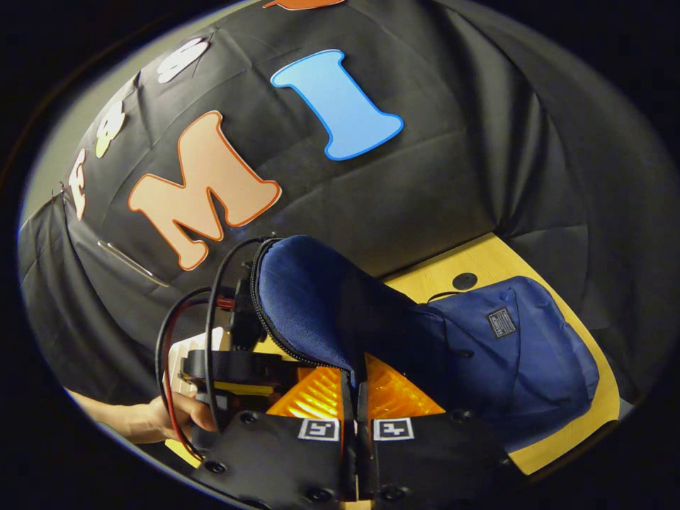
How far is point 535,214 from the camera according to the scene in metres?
0.395

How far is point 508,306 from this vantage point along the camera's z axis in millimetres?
266

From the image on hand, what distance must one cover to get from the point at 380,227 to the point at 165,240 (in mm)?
573

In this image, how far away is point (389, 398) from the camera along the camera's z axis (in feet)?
0.272

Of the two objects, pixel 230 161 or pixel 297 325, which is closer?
pixel 297 325

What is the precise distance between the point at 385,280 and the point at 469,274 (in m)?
0.209

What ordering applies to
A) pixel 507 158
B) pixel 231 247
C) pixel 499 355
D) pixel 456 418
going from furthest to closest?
pixel 231 247 → pixel 507 158 → pixel 499 355 → pixel 456 418

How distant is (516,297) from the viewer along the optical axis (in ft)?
0.867

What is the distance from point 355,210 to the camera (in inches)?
17.29

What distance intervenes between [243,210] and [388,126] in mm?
342

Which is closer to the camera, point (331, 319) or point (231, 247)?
point (331, 319)

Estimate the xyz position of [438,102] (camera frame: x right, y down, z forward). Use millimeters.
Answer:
(175, -327, 300)

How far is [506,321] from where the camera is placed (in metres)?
0.251

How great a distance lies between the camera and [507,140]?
1.030 feet

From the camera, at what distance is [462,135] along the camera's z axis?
33.5 centimetres

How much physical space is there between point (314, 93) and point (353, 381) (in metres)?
0.462

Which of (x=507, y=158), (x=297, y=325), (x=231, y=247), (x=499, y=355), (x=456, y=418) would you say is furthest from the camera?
(x=231, y=247)

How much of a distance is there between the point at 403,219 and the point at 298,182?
8.91 inches

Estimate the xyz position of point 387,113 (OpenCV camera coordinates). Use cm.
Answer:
(7.8, -28.7, 32.3)

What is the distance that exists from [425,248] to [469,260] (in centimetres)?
11.1

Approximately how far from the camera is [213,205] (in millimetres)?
435

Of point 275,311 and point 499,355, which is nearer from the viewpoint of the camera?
point 275,311

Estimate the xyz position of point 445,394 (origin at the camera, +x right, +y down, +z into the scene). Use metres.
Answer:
(0.129, 0.200, 0.212)
